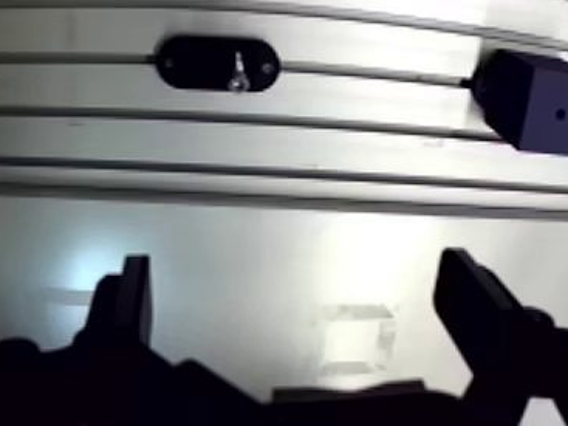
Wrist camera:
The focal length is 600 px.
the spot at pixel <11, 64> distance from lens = 47.3 centimetres
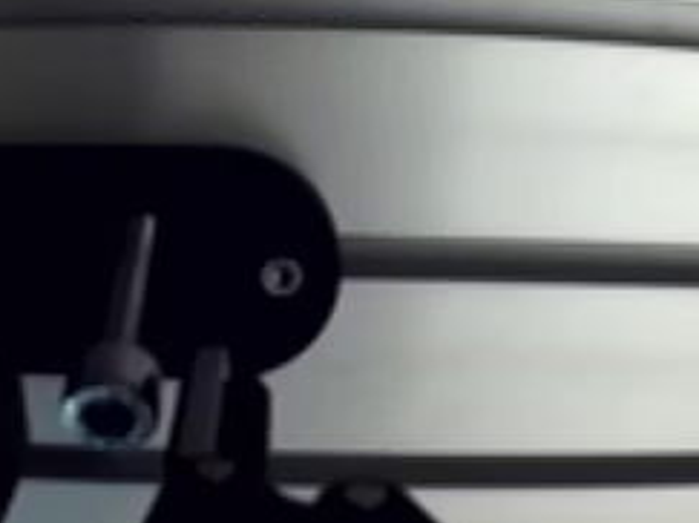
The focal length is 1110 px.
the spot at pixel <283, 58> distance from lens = 20.2 centimetres
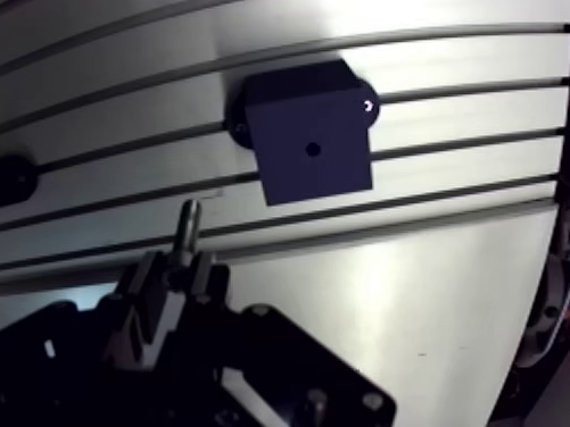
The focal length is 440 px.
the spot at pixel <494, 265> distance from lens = 42.3 centimetres
